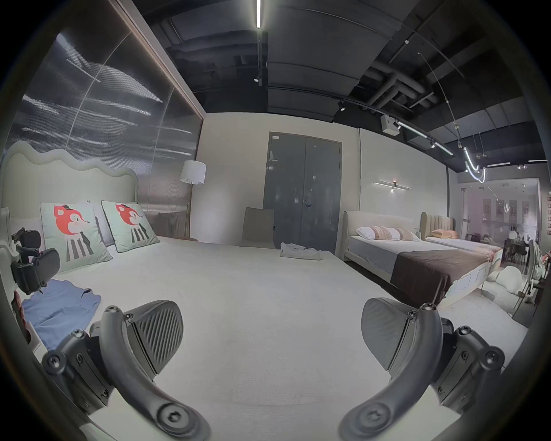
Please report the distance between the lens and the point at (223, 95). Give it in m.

2.73

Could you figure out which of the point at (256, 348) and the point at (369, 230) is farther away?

point at (369, 230)

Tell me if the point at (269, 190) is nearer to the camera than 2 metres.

no

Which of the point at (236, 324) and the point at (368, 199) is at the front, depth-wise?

point at (236, 324)

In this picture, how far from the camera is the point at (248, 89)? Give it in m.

2.74

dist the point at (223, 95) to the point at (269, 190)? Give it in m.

2.39

